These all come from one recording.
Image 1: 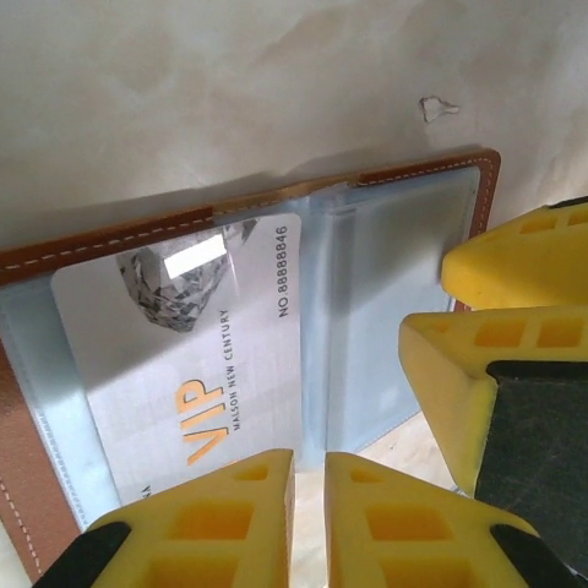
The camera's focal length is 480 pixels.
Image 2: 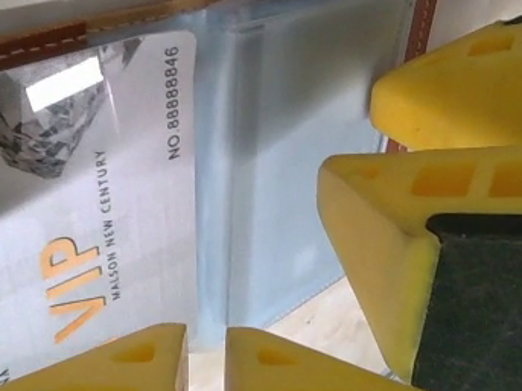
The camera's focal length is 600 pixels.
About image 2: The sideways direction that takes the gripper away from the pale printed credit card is right.
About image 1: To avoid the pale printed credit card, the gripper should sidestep right.
